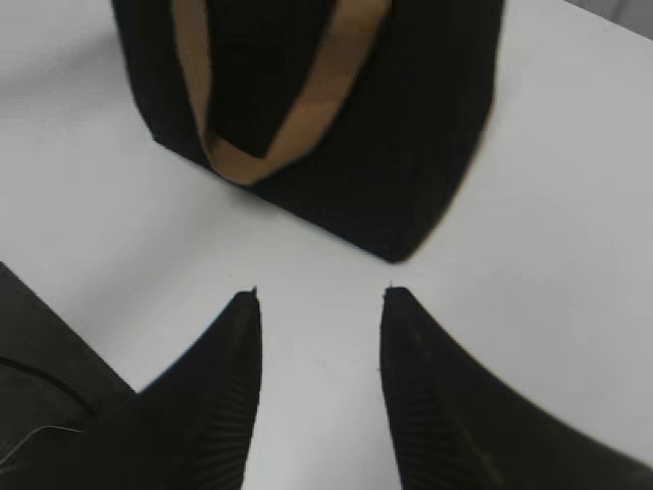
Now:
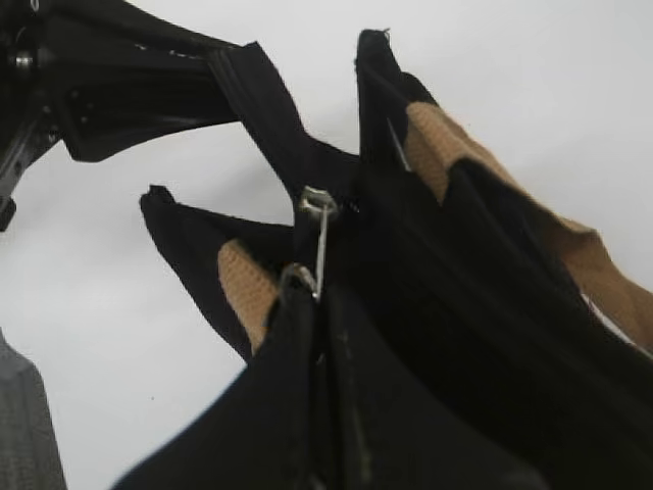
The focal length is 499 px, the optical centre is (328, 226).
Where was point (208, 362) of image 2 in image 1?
[141, 169]
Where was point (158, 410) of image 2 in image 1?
[107, 207]
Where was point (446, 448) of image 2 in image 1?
on the gripper
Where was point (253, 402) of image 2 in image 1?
on the gripper
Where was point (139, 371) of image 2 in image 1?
[81, 188]
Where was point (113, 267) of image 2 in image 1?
[33, 130]
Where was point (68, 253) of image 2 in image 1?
out of view
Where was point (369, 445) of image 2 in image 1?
on the gripper
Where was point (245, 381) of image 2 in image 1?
on the gripper
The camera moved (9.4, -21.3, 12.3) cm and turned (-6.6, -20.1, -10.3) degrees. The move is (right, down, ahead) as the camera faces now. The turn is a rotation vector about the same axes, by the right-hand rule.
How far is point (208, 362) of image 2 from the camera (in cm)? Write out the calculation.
Same point in image 1: (141, 169)
Lens distortion: small
Without the rotation = (141, 169) rotated by (6.6, 20.1, 10.3) degrees = (339, 99)
Disparity in y = 99 - 362 = -263 px
Pixels from centre = 99 - 226 = -127 px
Depth = (focal length * move down - pixels from centre * move ahead) / disparity = (499 * (-21.3) - (-127) * 12.3) / (-263) = (-10628.7 - (-1562.1)) / (-263) = -9066.6 / (-263) = 34.5 cm
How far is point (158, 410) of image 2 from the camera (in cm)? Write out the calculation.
Same point in image 1: (107, 207)
Lens distortion: small
Without the rotation = (107, 207) rotated by (6.6, 20.1, 10.3) degrees = (304, 131)
Disparity in y = 131 - 410 = -279 px
Pixels from centre = 131 - 226 = -95 px
Depth = (focal length * move down - pixels from centre * move ahead) / disparity = (499 * (-21.3) - (-95) * 12.3) / (-279) = (-10628.7 - (-1168.5)) / (-279) = -9460.2 / (-279) = 33.9 cm
